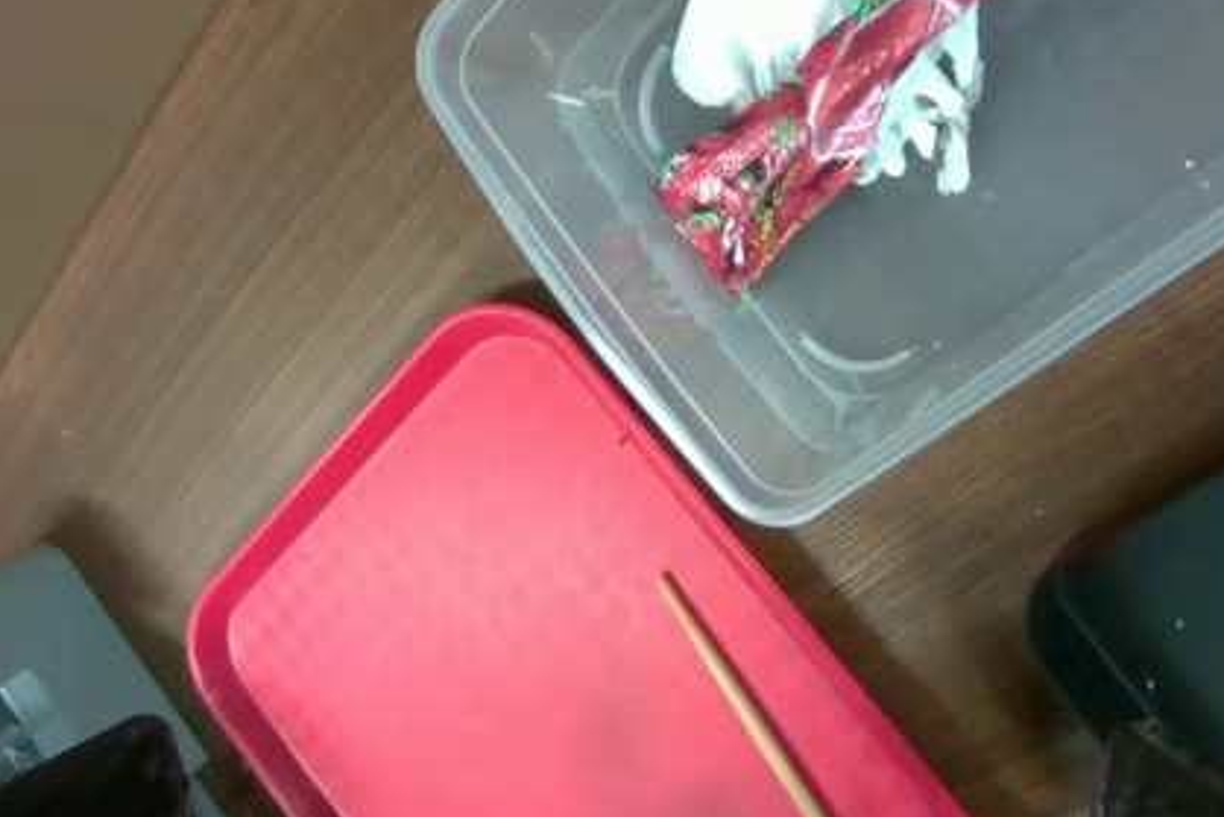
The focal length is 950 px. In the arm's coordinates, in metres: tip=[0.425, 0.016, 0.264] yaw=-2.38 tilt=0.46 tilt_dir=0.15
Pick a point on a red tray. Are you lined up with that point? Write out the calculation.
Red tray: pixel (455, 680)
Spot straight below the gripper: (891, 443)
Error right in the picture: about -0.209 m
Error up in the picture: about -0.149 m
Picture right, in the arm's axes = (cos(yaw), sin(yaw)) = (cos(-2.38), sin(-2.38)) = (-0.724, -0.690)
Picture up, in the arm's axes = (-sin(yaw), cos(yaw)) = (0.690, -0.724)
Move = error right * picture right + error up * picture up = -0.209 * (-0.724, -0.690) + (-0.149) * (0.690, -0.724) = (0.049, 0.252) m
Goal = tip + move = (0.425, 0.016) + (0.049, 0.252) = (0.474, 0.268) m
Length of the move = sqrt(0.049^2 + 0.252^2) = 0.257 m
Lined up (within 0.02 m)? 0.257 >= 0.02, so no
